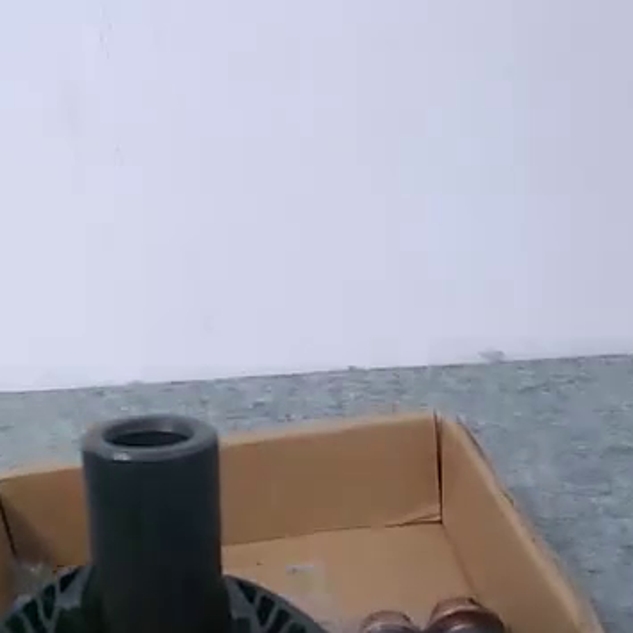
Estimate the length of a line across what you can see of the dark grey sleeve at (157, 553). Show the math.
Real span ≈ 1.8 cm
Opposite edges: (89, 558), (219, 550)
Span in pixels = √((219 - 89)² + (558 - 550)²) = 130 px
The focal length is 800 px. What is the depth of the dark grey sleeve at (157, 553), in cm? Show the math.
Depth = focal length × real span / span in pixels = 800 × 1.8 / 130 = 11.1 cm
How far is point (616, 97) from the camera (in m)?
0.34
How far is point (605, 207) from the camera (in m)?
0.35
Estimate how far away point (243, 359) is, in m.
0.43
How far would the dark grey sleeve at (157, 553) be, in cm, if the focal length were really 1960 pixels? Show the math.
Depth = focal length × real span / span in pixels = 1960 × 1.8 / 130 = 27.1 cm
